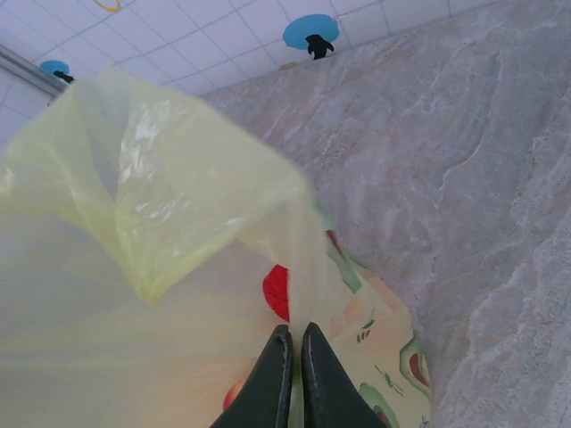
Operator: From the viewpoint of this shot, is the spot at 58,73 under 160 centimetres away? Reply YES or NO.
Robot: YES.
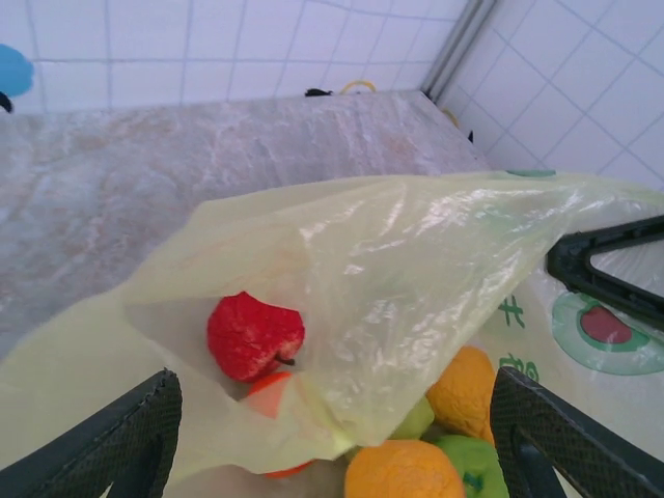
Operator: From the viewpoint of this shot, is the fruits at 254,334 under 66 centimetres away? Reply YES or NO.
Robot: YES.
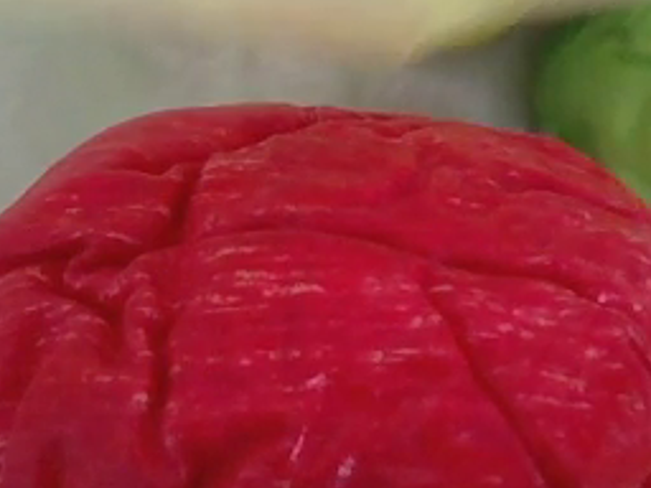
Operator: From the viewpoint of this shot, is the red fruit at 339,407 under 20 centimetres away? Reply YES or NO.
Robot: YES.
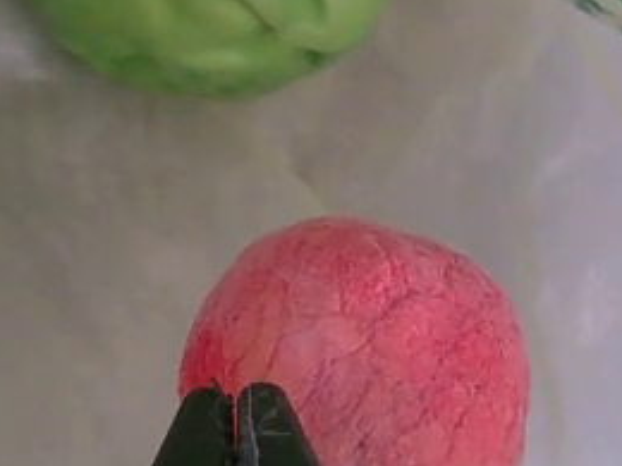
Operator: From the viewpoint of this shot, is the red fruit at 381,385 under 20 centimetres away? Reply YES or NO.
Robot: YES.
